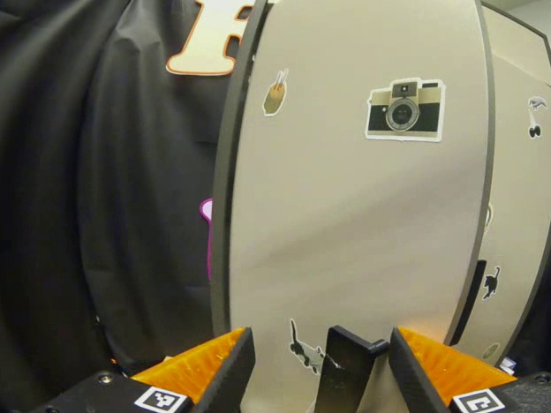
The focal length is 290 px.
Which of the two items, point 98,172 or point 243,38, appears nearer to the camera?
point 243,38

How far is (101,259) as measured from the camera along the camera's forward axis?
659mm

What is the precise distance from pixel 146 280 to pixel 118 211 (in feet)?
0.71

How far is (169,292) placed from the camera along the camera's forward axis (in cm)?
70.5

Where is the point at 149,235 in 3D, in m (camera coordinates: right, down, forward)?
(-0.328, 0.081, 0.678)

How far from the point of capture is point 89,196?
63.9 cm

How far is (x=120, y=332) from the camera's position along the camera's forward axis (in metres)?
0.69

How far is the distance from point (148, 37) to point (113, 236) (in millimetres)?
617

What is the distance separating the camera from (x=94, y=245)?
2.143ft

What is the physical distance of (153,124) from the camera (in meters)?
0.64

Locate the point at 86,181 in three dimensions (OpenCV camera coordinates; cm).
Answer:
(-51.0, -7.6, 63.4)

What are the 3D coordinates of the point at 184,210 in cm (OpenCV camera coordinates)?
(-22.6, 1.0, 67.6)

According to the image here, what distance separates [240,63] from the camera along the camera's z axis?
1.031ft

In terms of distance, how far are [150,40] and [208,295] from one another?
807mm

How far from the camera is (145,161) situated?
650 millimetres

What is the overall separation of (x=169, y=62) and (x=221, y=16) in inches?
7.83

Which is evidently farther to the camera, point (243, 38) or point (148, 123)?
point (148, 123)

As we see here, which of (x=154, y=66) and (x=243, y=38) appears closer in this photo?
(x=243, y=38)

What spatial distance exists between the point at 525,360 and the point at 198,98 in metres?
1.57

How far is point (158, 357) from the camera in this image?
2.403 ft

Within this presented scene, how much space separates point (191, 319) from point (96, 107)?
706 millimetres
